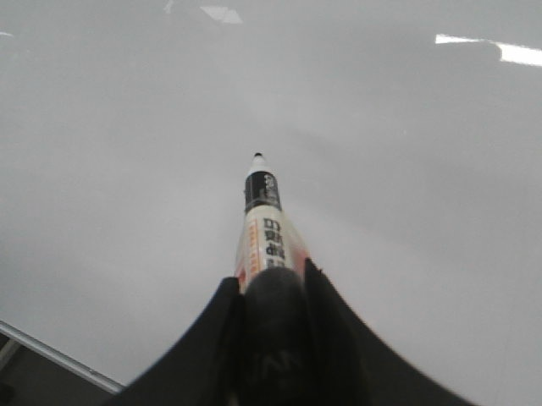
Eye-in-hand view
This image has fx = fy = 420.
Relative to the camera, the point at [126, 96] sits at a depth of 13.5 inches.
Relative to the camera, the point at [319, 45] sits at a depth of 10.5 inches.
Relative to the camera, the point at [131, 321] sits at a depth of 16.1 inches.
Relative to the camera, the point at [359, 23] sits at a depth of 9.9 inches.
Relative to the camera, the point at [234, 353] sits at a depth of 3.1 inches.
